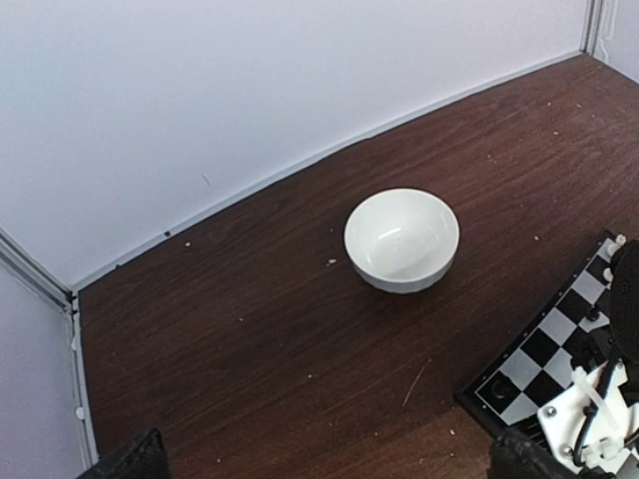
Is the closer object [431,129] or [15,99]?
[15,99]

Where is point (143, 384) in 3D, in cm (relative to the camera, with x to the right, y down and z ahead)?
(-21.1, 17.1, 41.2)

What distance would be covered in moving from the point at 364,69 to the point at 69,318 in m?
0.59

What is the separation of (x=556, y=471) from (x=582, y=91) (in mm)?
765

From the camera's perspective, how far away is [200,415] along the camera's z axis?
377mm

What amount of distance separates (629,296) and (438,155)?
1.421 feet

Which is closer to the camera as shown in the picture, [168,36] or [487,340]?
[487,340]

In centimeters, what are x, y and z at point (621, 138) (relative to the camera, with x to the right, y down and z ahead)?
(49.2, -17.1, 49.7)

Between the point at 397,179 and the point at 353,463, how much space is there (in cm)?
36.5

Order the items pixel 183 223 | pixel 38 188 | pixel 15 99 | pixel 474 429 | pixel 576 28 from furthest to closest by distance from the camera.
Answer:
pixel 576 28, pixel 183 223, pixel 38 188, pixel 15 99, pixel 474 429

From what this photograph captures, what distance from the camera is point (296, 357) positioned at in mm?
399

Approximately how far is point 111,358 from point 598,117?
33.09 inches

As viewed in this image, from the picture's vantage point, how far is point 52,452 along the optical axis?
329 millimetres

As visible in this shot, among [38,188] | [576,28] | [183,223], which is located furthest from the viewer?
[576,28]

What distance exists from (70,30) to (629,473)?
0.72 m

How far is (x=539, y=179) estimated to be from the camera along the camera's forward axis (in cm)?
47.8

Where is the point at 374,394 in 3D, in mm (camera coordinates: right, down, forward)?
(53, 151, 357)

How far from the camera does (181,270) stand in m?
0.51

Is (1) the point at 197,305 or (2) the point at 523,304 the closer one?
(2) the point at 523,304

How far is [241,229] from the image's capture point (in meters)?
0.53

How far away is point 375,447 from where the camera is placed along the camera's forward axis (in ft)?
1.07

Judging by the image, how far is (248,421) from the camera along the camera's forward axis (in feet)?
1.20

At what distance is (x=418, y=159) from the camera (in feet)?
1.79
